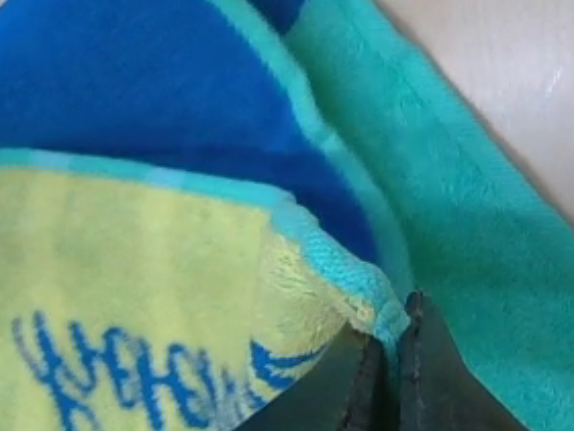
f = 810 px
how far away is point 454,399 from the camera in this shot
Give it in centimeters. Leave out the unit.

9.3

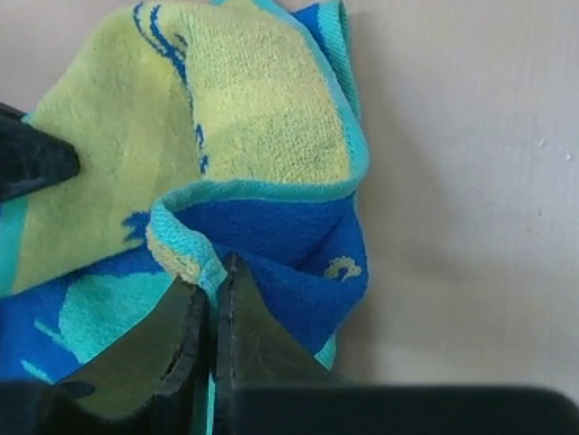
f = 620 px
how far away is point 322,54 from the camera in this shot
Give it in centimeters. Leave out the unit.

22.7

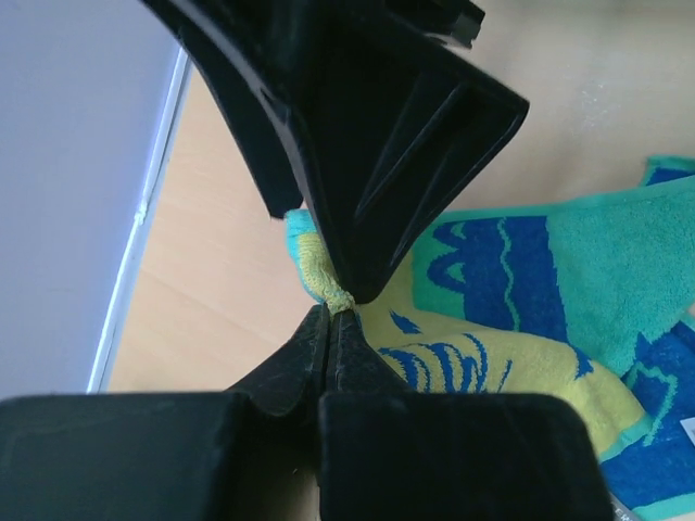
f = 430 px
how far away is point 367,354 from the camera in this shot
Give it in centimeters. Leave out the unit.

9.7

